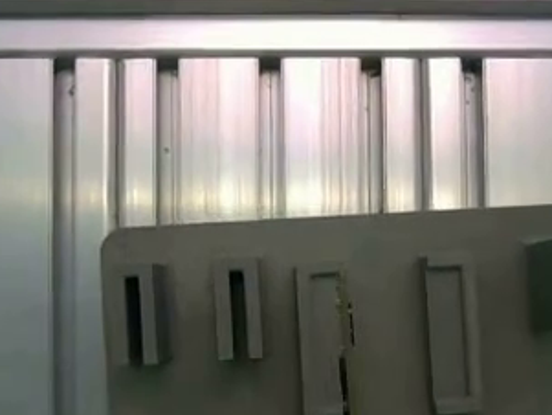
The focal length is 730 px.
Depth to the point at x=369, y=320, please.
0.270 m.
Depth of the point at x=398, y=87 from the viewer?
0.289 m.
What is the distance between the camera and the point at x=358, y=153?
0.287 m.
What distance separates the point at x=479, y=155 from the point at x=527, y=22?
0.056 m.
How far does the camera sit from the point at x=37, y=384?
0.278 m.
